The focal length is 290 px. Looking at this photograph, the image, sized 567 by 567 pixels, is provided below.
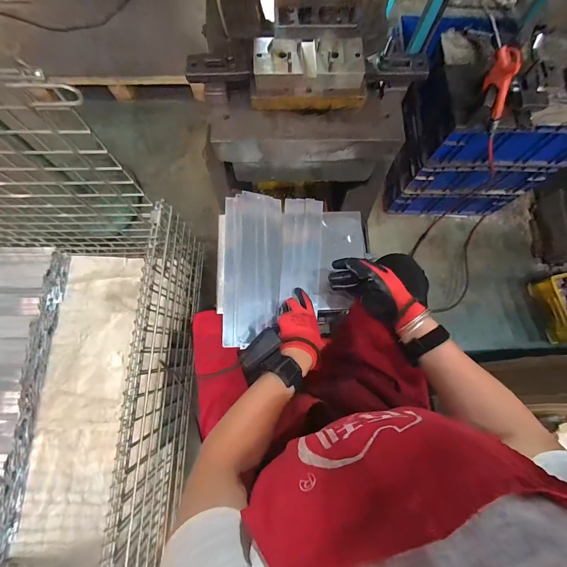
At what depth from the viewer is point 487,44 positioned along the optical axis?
745 millimetres

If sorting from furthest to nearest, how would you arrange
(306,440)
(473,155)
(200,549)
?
1. (473,155)
2. (306,440)
3. (200,549)

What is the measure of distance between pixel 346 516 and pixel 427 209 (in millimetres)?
1230

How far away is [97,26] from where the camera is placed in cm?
105.2

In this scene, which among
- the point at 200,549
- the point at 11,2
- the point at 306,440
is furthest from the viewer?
the point at 11,2

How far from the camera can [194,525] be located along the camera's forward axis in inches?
9.66

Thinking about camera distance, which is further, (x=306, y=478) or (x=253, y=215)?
(x=253, y=215)

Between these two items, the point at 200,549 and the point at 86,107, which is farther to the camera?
the point at 86,107

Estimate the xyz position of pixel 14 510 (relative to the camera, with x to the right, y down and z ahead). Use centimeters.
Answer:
(-77.3, 65.3, 83.4)

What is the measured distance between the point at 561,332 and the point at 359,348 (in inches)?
40.96

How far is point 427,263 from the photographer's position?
1.317 metres

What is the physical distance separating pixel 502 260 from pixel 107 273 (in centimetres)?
160.9

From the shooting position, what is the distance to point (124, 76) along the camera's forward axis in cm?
119.0

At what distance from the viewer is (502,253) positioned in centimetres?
125.4

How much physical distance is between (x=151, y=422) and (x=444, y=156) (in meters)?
1.100

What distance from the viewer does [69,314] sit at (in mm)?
972

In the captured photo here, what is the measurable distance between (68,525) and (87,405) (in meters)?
0.320

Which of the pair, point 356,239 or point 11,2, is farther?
point 11,2

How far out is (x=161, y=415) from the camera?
2.382ft

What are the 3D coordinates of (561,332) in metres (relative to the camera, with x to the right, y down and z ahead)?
(1.033, 0.182, 1.057)

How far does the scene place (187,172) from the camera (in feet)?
4.345

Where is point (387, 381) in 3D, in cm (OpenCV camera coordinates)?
(17.0, 16.0, 46.9)

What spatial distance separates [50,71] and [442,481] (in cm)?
169.5
